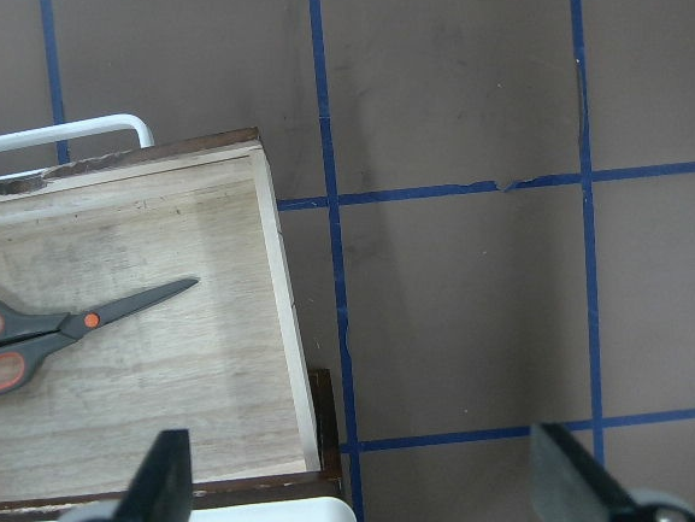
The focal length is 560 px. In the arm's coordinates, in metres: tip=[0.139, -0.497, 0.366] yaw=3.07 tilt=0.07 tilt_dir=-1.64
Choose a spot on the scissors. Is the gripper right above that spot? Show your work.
Scissors: pixel (12, 341)
Spot straight below the gripper: (330, 285)
Gap right in the picture ≈ -0.234 m
Gap up in the picture ≈ -0.023 m
Picture right, in the arm's axes = (cos(yaw), sin(yaw)) = (cos(3.07), sin(3.07)) = (-0.997, 0.072)
Picture up, in the arm's axes = (-sin(yaw), cos(yaw)) = (-0.072, -0.997)
Move = gap right × picture right + gap up × picture up = -0.234 × (-0.997, 0.072) + (-0.023) × (-0.072, -0.997) = (0.235, 0.006) m
New position = tip + move = (0.139, -0.497) + (0.235, 0.006) = (0.374, -0.491) m
Length of the move = √(0.235² + 0.006²) = 0.235 m
Lined up (within 0.02 m)? 0.235 ≥ 0.02, so no
